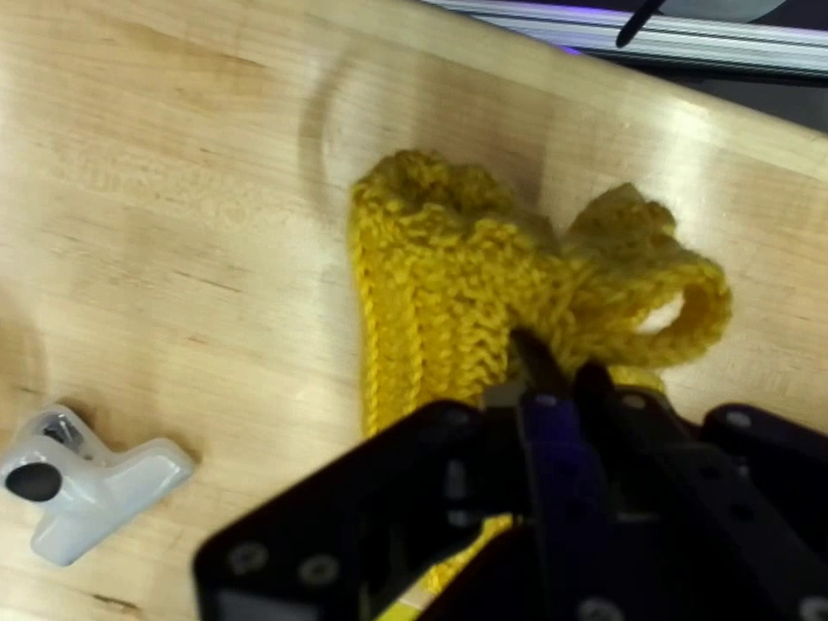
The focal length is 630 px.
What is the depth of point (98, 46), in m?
0.283
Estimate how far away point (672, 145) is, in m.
0.291
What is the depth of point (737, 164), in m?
0.292
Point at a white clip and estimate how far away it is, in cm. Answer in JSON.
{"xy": [100, 492], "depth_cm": 30.3}
